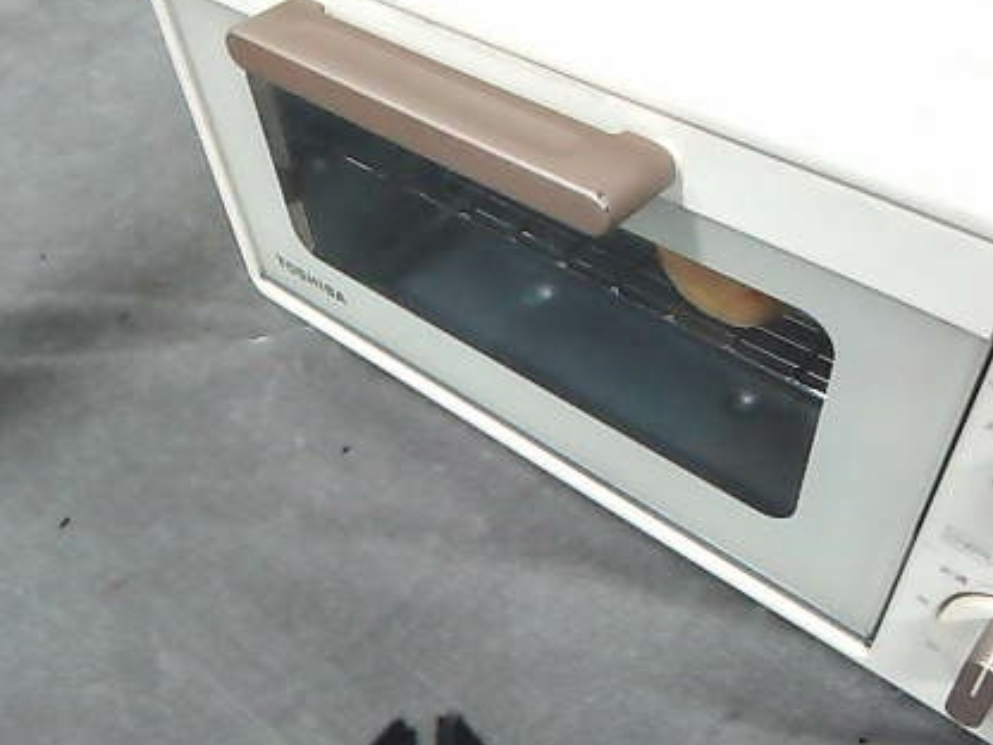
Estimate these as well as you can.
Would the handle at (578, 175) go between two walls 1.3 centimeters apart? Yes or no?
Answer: No.
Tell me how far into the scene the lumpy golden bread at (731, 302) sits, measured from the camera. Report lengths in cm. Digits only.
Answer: 29.7
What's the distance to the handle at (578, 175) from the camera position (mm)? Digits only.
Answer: 253
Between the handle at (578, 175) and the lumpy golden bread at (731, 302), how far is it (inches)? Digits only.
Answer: 2.7
